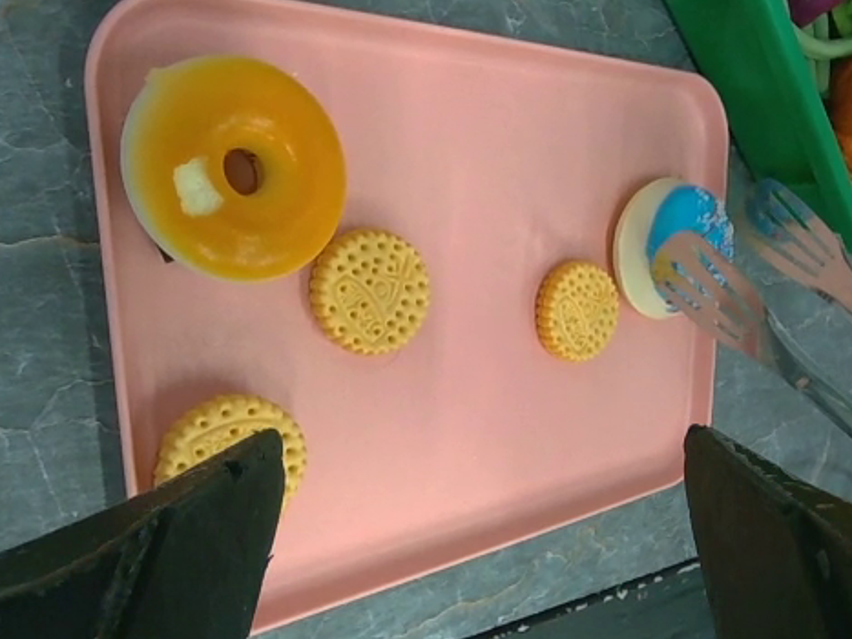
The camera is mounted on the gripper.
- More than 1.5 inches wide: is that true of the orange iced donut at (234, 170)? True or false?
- True.
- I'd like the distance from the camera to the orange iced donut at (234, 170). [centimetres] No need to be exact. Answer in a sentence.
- The orange iced donut at (234, 170) appears at a camera distance of 22 centimetres.
